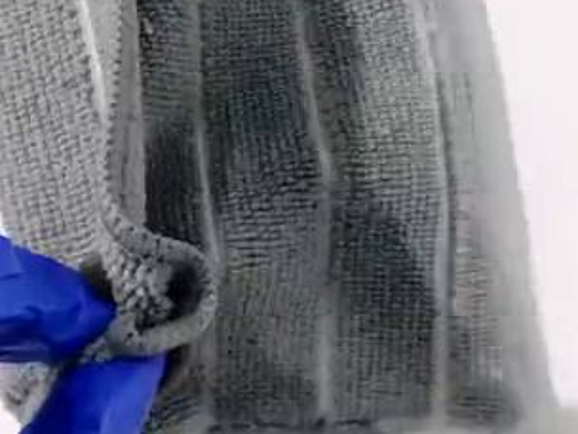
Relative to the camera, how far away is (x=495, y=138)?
189 millimetres

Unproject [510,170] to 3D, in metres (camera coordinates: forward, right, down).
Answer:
(0.189, 0.047, -0.010)

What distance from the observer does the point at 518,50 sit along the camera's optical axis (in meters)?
0.189

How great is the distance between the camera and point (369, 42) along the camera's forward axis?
0.173 m

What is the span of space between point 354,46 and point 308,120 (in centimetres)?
1.7

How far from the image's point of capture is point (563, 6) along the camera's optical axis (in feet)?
0.604

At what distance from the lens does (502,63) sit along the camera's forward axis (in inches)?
7.48

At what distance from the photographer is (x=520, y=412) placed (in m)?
0.187

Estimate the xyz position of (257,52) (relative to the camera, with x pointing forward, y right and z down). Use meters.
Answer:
(0.176, -0.006, -0.033)

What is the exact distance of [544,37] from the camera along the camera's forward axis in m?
0.186

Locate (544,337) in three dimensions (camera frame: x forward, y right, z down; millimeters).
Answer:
(185, 53, 25)

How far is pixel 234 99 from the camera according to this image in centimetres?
17.4

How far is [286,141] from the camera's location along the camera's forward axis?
17.1 centimetres
